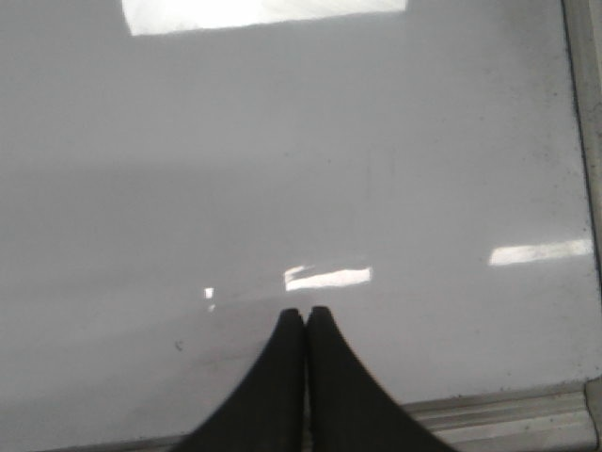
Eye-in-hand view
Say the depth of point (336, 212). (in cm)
15.1 cm
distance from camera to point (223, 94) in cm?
15.1 cm
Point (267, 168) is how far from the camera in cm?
15.0 cm
